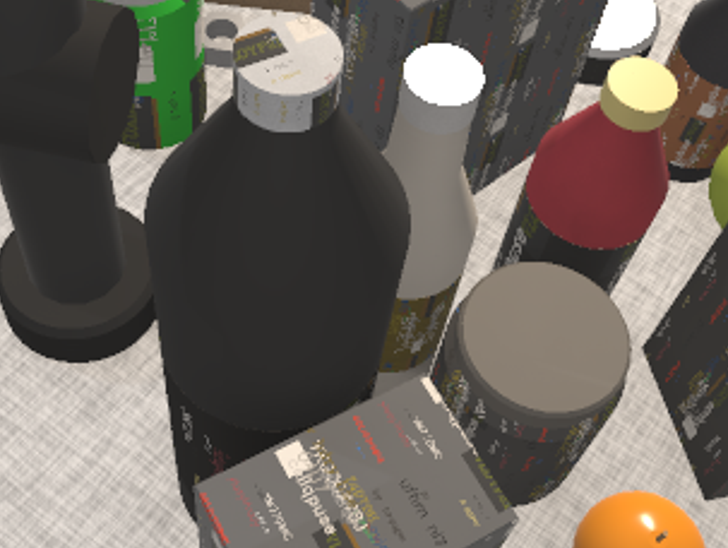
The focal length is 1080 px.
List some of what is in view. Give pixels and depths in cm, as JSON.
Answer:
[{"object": "bottle", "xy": [726, 63], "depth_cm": 59.1}]

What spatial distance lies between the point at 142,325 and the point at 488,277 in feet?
0.633

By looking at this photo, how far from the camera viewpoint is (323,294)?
0.332m

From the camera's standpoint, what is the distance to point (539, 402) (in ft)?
1.530

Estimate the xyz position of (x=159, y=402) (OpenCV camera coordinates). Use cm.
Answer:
(-10.7, 6.7, 57.0)

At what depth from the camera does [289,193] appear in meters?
0.311

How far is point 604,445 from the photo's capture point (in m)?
0.582

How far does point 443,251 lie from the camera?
1.508 feet

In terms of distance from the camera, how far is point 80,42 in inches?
16.03

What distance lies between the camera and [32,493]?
539 millimetres

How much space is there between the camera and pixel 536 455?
0.492 m

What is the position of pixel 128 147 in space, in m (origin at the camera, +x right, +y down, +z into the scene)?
(-0.142, -0.076, 0.652)

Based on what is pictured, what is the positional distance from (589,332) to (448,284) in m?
0.067
